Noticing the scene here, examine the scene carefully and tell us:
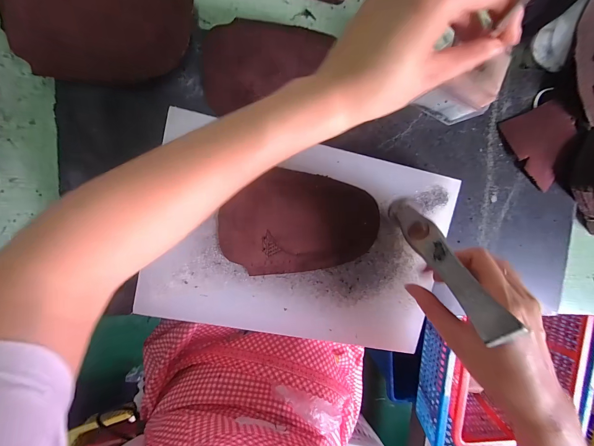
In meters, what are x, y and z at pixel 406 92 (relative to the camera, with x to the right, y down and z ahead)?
(0.075, -0.089, 0.183)

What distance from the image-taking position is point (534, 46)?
31.1 centimetres

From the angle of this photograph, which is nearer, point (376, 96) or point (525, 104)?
point (376, 96)

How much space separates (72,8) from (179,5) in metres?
0.091

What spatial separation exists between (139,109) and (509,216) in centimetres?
43.5

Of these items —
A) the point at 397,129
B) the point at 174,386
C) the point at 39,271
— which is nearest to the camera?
the point at 39,271

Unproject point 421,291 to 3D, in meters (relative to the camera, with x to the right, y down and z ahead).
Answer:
(0.114, 0.063, 0.246)

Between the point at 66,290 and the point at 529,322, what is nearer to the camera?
the point at 66,290

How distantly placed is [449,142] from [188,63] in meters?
0.293

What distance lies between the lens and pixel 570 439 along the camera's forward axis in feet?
0.654

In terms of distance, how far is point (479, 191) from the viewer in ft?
1.048

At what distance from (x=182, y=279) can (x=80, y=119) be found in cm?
18.1

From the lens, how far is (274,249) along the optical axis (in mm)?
266

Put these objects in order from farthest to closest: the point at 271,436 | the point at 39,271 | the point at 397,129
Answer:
the point at 397,129 → the point at 271,436 → the point at 39,271

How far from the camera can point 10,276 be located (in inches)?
5.57

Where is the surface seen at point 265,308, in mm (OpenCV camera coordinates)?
(-32, 87, 274)

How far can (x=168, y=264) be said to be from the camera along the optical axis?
0.257 meters

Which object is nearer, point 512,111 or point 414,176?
point 414,176

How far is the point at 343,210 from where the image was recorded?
26.6cm

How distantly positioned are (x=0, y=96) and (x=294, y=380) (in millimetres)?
445

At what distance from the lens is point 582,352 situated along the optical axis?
1.896 feet

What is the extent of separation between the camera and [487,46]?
0.181 metres

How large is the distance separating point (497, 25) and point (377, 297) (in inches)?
9.47
